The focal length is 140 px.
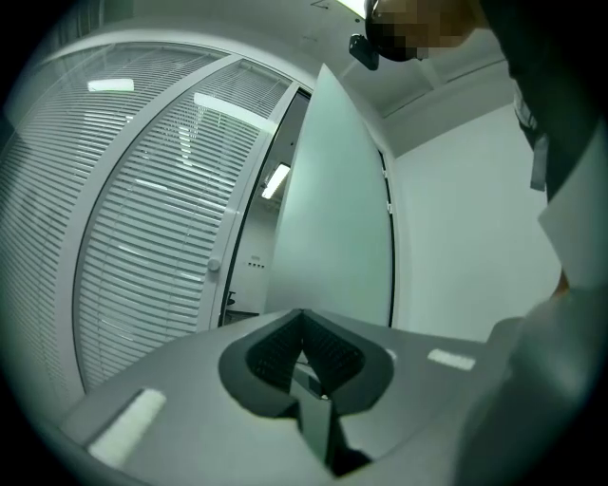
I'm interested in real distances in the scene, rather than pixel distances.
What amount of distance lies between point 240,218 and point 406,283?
959 millimetres

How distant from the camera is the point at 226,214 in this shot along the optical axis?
1.157ft

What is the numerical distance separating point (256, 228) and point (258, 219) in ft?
0.888

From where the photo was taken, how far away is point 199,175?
1.061 feet

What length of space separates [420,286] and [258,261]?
3.523 meters

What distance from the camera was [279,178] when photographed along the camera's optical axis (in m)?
2.432

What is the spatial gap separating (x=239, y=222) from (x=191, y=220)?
0.125 m

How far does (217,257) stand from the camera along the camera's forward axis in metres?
0.324

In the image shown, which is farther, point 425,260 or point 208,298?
point 425,260

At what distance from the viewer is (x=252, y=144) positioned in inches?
16.53

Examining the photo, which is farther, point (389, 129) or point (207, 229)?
point (389, 129)

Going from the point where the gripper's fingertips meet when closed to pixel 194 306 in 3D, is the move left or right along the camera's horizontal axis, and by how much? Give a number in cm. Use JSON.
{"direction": "left", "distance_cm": 26.6}

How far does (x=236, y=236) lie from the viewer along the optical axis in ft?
1.185

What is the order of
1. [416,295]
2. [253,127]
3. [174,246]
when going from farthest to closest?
[416,295], [253,127], [174,246]

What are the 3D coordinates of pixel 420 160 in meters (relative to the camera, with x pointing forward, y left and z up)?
(0.935, -0.998, 0.690)

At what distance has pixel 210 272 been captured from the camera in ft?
1.016

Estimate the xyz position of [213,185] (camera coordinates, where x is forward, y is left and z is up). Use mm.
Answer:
(341, 247, 152)

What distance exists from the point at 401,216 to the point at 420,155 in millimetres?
673

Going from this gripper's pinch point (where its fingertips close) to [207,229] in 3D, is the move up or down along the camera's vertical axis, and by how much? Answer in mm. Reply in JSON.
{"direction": "up", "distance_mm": 83}

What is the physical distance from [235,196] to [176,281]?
0.264m

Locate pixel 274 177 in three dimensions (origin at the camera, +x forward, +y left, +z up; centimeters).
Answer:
(239.6, 52.6, 114.0)

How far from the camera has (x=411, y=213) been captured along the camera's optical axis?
3.074 ft

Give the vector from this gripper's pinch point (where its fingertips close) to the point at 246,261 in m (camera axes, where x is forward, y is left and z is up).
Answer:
(3.399, 1.469, -0.469)

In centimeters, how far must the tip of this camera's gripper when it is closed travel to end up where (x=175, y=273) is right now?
34.3

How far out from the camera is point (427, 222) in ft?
2.673

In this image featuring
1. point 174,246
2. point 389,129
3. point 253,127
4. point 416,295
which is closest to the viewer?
point 174,246

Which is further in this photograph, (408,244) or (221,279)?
(408,244)
